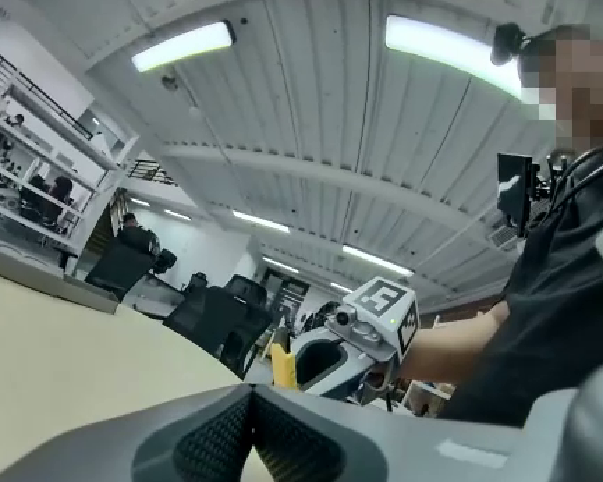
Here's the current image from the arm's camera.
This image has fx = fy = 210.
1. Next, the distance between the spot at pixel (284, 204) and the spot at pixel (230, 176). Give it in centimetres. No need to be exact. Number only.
112
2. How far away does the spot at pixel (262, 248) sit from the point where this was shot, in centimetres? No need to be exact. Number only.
546
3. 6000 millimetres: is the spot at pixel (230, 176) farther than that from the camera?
no
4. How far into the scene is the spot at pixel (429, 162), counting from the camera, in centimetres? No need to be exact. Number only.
201
